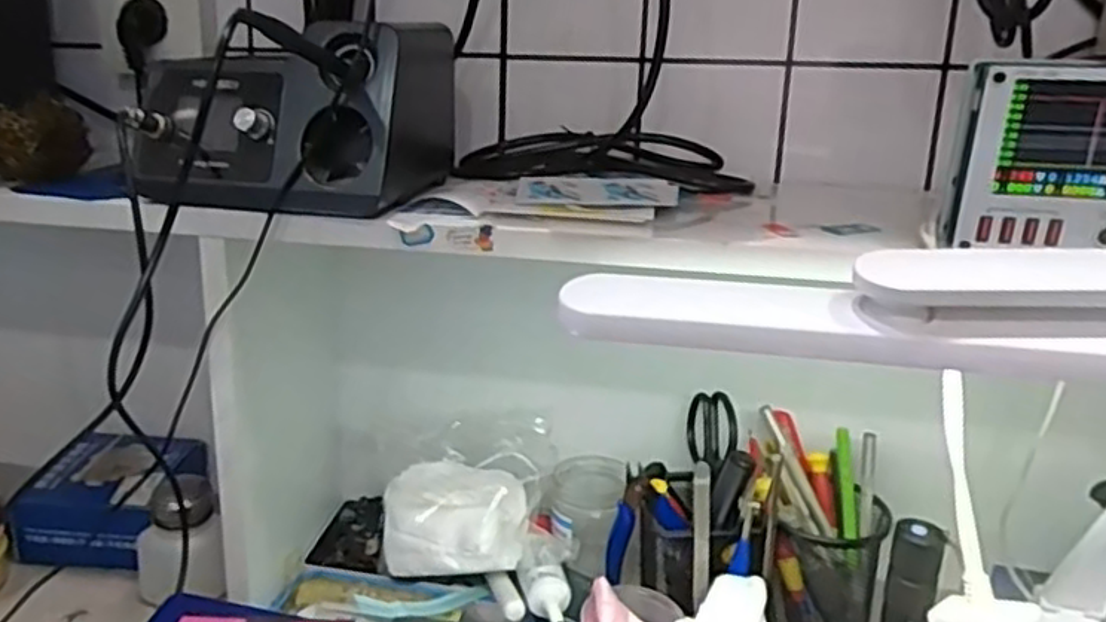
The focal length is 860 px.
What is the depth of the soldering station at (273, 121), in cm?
52.4
